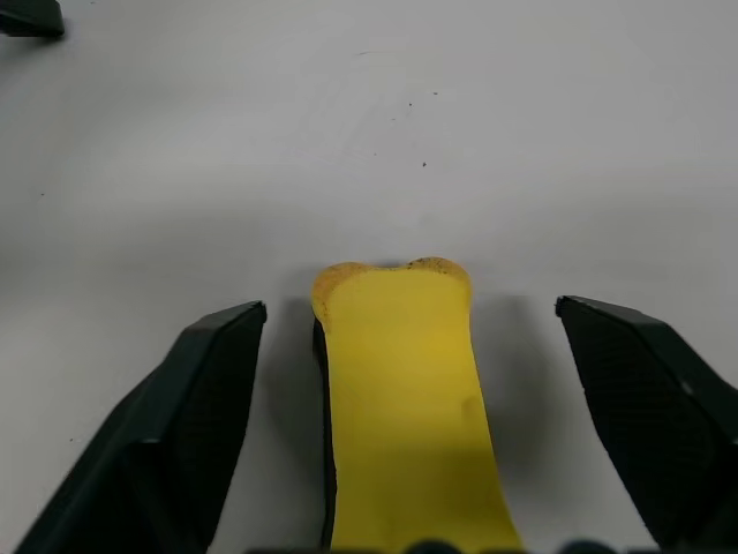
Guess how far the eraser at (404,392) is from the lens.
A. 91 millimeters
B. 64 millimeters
A.
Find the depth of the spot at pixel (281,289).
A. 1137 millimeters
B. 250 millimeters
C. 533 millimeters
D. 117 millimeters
D.
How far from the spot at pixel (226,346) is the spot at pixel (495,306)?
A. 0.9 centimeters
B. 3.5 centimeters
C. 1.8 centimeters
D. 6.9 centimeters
D.
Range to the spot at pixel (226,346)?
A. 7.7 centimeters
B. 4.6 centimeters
A.
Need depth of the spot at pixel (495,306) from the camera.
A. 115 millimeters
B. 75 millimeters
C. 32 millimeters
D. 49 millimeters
A.
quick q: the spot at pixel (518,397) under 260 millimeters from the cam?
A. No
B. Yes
B.
